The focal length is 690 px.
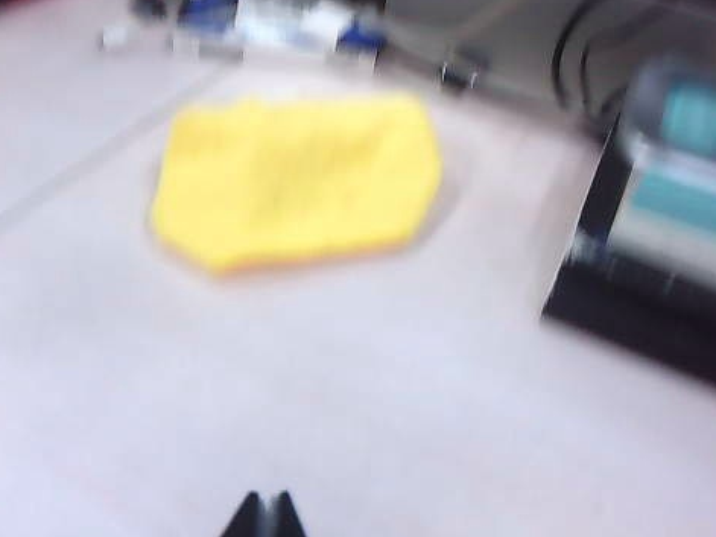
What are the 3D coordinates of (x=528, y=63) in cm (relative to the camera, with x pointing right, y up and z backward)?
(15.5, 18.8, -63.0)

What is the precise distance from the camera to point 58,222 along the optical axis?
0.435 meters

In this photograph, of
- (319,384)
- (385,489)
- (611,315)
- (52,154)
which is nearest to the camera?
(385,489)

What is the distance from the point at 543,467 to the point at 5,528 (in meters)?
0.250

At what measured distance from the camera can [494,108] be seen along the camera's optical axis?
2.044 ft

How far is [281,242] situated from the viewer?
430mm

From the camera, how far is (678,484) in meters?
0.364

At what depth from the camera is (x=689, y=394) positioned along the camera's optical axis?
1.344ft

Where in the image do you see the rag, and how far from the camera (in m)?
(300,178), 0.457 m

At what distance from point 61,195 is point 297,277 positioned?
0.171 m

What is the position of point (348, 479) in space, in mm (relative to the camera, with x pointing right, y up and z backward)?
(-5, -100, -336)

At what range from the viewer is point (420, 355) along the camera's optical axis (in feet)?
1.313

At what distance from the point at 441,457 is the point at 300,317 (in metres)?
0.113

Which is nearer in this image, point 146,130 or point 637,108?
point 637,108

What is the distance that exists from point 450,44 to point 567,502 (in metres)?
0.442

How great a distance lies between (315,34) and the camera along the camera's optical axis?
2.028 ft

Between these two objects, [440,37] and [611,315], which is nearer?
[611,315]

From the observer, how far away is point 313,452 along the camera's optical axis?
1.128 ft
